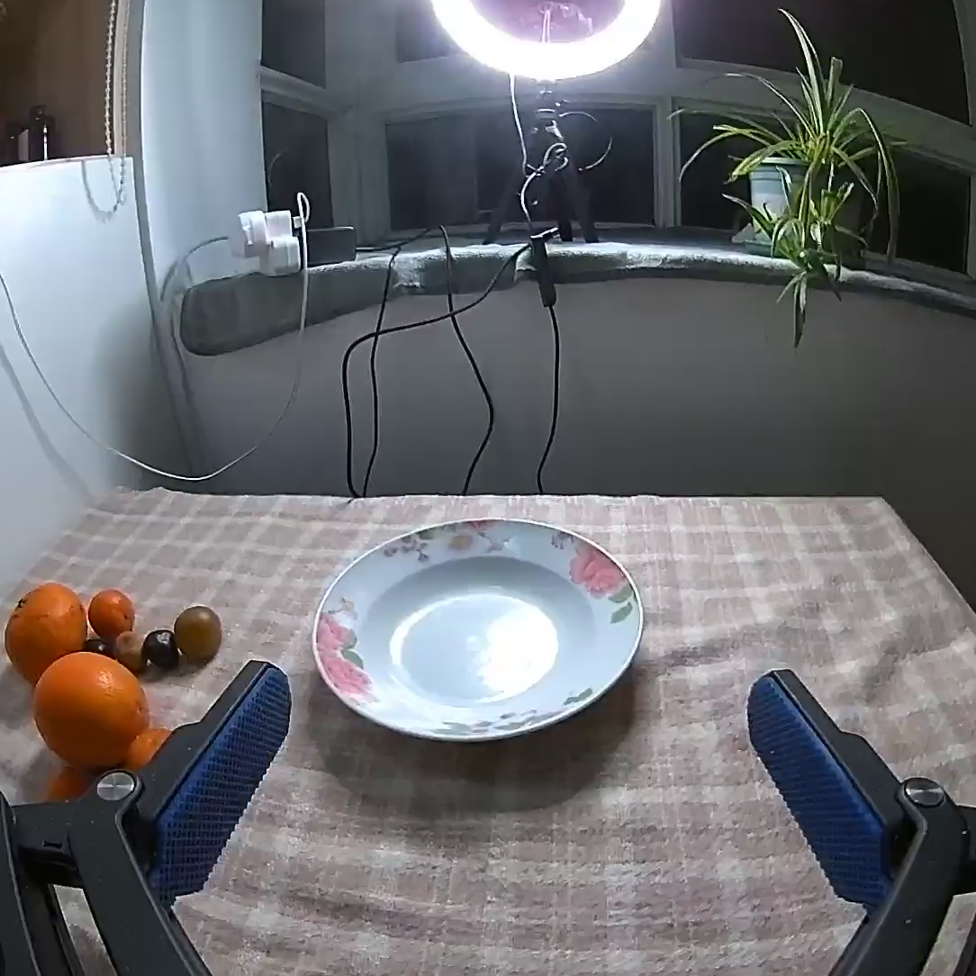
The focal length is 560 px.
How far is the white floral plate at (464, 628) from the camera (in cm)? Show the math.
True size ≈ 17.7 cm
Edge pixels: (315, 639), (643, 622)
Size in pixels = √((643 - 315)² + (639 - 622)²) = 328 px
Depth = focal length × true size / size in pixels = 560 × 17.7 / 328 = 30.2 cm
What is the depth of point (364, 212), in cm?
116.4
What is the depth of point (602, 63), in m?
0.477
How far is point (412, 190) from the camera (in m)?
1.186
